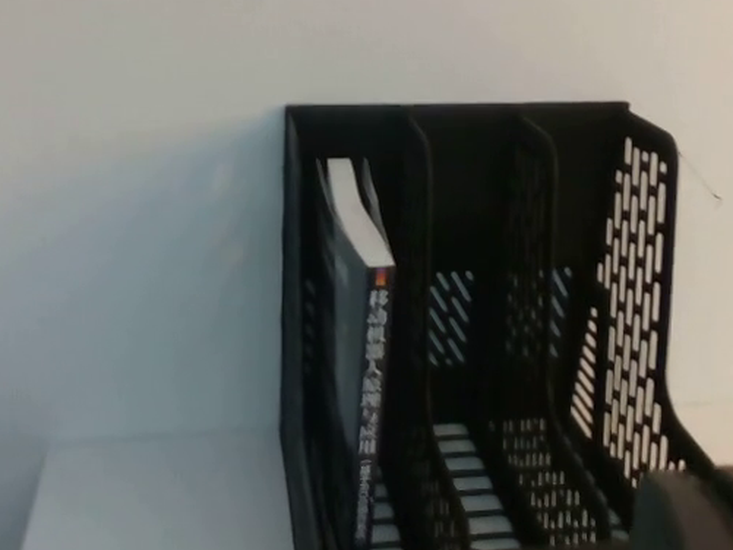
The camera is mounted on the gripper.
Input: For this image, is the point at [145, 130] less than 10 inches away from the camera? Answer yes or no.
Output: no
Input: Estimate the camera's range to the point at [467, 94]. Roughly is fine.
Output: 25 inches
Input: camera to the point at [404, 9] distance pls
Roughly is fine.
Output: 24 inches
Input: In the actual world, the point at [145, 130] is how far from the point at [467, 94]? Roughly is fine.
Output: 9 inches
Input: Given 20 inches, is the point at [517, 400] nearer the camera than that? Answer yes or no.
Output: no
